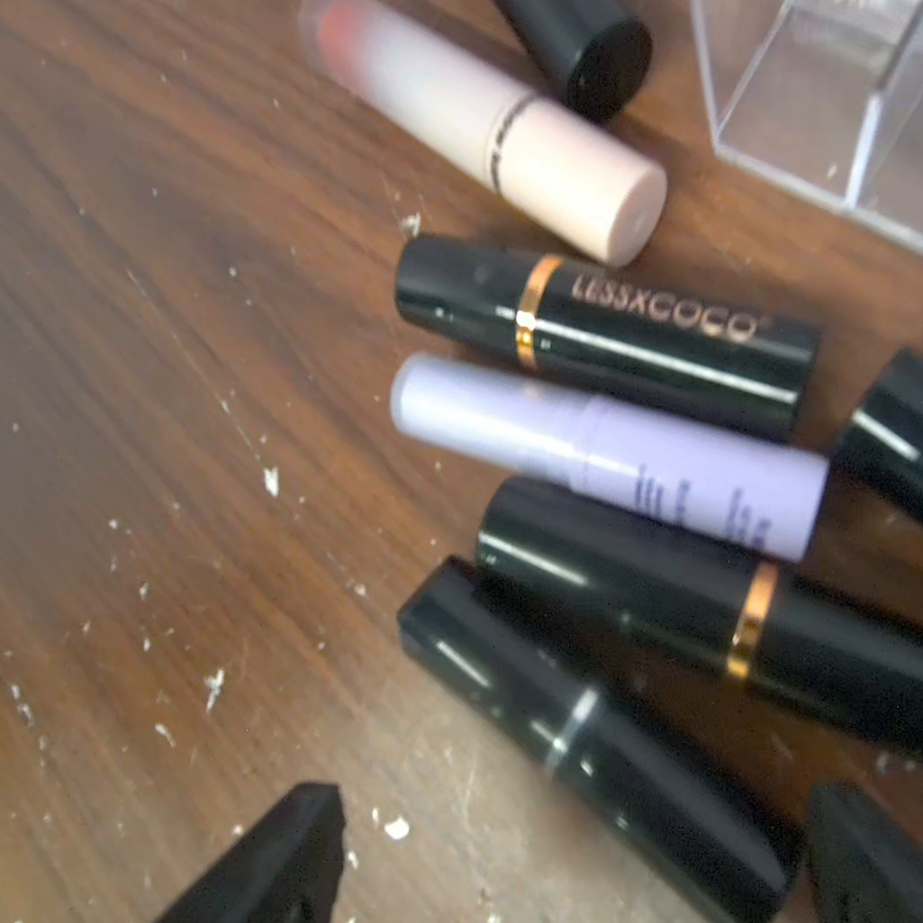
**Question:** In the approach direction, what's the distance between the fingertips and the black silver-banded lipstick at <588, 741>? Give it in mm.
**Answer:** 10

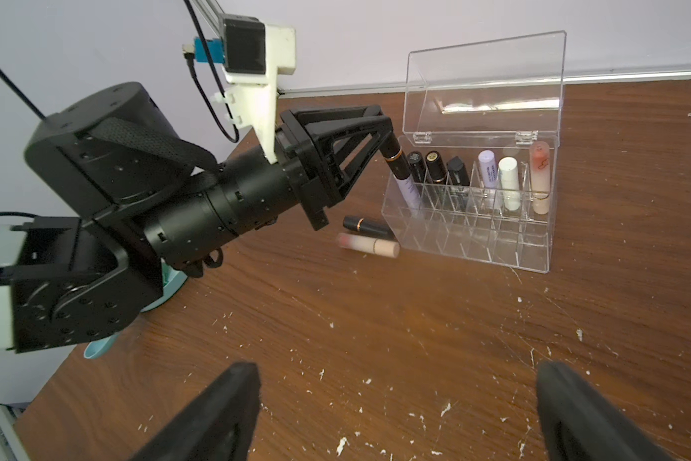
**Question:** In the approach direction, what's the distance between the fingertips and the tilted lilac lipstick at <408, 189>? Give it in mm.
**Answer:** 302

